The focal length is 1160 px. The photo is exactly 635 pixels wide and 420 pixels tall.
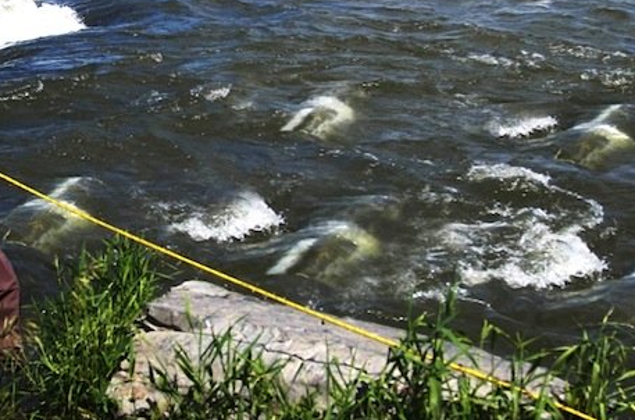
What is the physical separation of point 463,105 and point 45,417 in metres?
8.33

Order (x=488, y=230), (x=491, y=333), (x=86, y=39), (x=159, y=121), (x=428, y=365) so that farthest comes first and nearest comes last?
(x=86, y=39) > (x=159, y=121) > (x=488, y=230) > (x=491, y=333) > (x=428, y=365)

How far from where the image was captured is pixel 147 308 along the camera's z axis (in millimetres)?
6464

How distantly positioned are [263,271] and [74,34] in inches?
363

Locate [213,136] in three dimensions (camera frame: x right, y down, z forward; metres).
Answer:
(-1.06, -0.74, 11.75)

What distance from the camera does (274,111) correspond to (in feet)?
41.2

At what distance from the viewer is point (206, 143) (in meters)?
11.5

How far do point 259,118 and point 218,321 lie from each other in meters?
6.24

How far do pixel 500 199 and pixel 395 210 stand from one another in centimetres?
100

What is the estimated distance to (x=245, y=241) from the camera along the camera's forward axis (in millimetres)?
9191

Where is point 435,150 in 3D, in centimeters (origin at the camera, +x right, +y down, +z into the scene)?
(118, -59, 1151)

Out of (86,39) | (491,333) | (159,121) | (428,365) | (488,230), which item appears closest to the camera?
(428,365)

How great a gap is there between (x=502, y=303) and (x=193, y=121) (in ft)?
16.5

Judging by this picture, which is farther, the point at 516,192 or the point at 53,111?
the point at 53,111

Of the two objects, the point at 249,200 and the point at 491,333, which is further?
the point at 249,200

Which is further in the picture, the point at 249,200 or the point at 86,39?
the point at 86,39

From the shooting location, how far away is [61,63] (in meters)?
14.6

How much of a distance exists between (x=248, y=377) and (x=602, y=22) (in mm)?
13857

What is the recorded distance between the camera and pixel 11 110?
12573 mm

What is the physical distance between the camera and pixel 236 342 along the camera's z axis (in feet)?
19.8

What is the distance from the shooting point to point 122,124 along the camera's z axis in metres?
12.1

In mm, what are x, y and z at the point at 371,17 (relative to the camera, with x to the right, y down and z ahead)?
(844, -2997, 17857)

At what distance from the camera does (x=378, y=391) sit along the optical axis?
5141 mm
